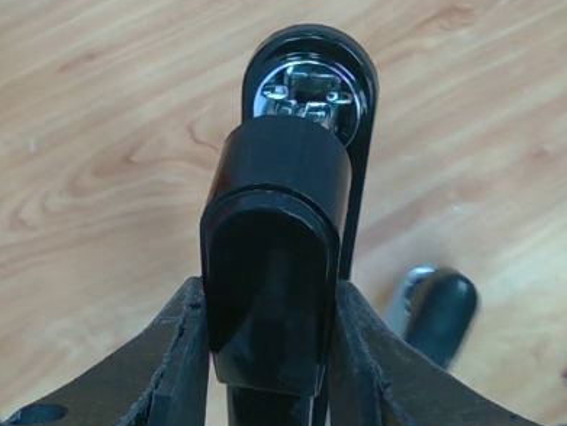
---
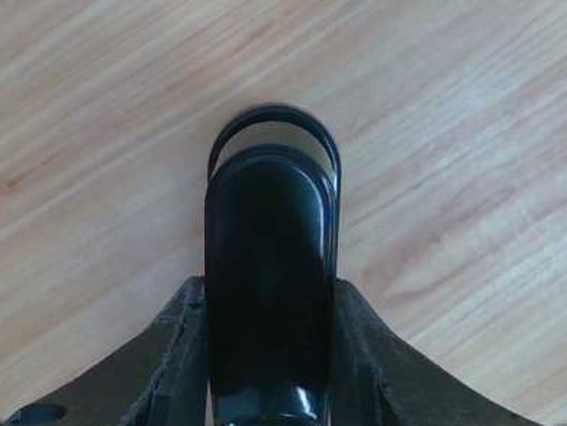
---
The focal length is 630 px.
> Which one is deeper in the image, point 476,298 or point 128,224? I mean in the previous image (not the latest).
point 128,224
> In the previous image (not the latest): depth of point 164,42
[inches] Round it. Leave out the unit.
15
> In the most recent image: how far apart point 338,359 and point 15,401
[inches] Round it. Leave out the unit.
5
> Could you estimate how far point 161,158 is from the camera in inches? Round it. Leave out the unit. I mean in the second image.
7
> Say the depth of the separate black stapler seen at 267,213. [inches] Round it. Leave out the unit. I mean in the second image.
5
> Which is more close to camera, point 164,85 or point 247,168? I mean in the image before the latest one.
point 247,168
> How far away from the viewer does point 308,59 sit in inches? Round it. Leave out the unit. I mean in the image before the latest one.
6
